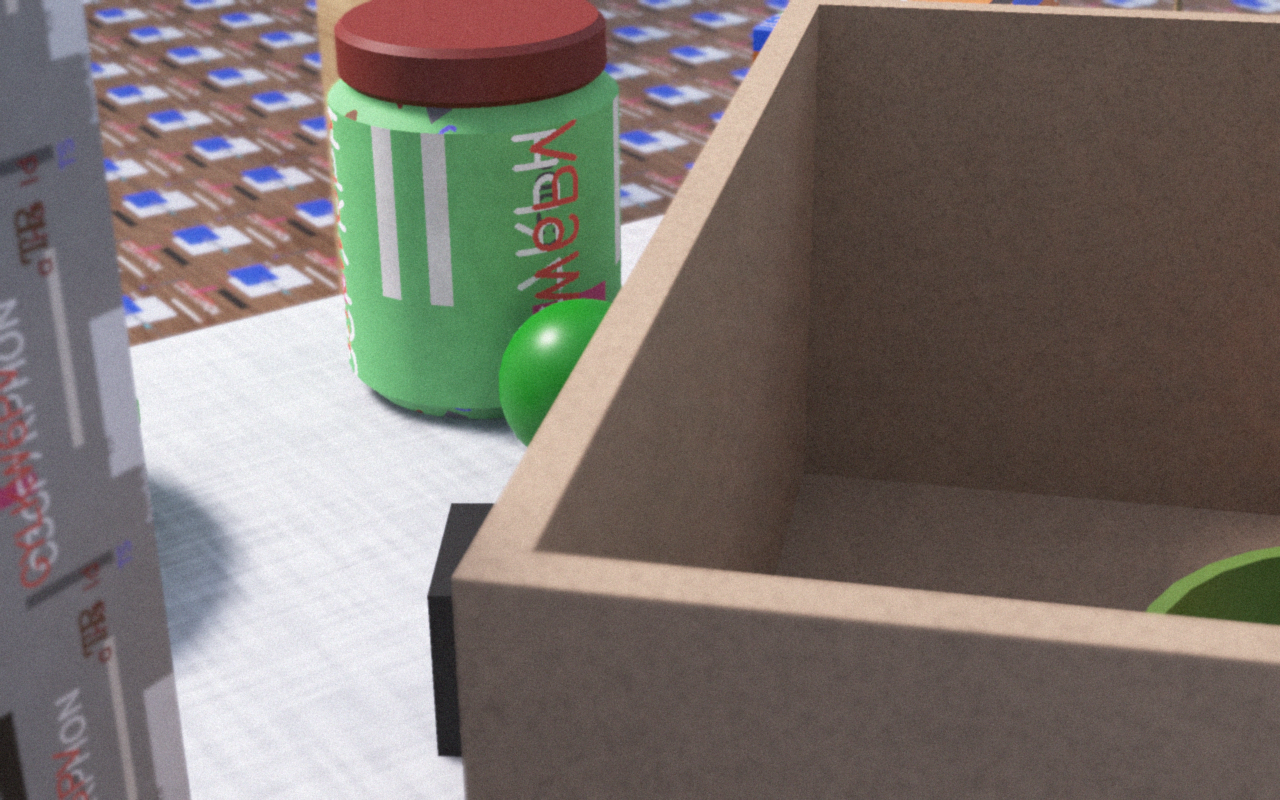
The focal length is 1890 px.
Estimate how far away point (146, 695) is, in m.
0.238
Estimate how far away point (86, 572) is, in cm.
22.4
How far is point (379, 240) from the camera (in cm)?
48.4
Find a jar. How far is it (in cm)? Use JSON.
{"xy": [469, 186], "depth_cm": 46.9}
